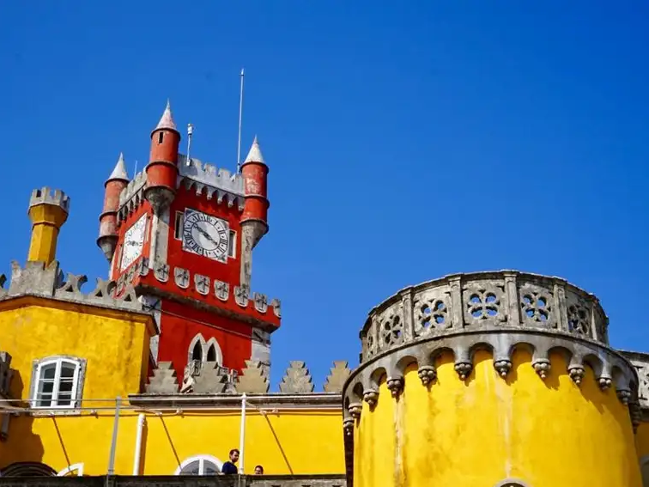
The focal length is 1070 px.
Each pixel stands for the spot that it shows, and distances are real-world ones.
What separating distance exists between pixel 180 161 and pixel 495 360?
35.3 m

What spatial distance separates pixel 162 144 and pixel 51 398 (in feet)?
77.9

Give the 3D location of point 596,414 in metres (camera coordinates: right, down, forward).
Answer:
(3.88, 2.44, 15.36)

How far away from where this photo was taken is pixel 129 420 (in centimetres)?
2475

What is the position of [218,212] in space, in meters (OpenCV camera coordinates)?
(-4.81, -1.40, 48.51)

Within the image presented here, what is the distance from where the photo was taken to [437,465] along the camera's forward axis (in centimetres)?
1499

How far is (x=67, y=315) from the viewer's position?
26631mm

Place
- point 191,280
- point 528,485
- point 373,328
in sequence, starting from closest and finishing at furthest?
1. point 528,485
2. point 373,328
3. point 191,280

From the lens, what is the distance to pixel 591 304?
1654cm

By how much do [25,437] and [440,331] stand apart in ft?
41.8

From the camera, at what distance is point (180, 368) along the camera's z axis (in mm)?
41026

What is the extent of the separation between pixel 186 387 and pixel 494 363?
15116 mm

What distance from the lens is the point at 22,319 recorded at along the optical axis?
86.8 feet

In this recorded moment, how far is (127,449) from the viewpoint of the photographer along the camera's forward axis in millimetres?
24293

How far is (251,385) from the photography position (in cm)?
2578

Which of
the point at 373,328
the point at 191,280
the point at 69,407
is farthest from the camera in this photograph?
the point at 191,280

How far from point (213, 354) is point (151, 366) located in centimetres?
675

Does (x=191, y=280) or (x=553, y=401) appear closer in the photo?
(x=553, y=401)

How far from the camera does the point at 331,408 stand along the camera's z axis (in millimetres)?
24555

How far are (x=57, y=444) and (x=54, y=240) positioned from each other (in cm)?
793

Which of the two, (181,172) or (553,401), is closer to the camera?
(553,401)

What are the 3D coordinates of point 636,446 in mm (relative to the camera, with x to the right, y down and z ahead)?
(5086, 3303, 17554)

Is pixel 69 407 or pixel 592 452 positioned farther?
pixel 69 407
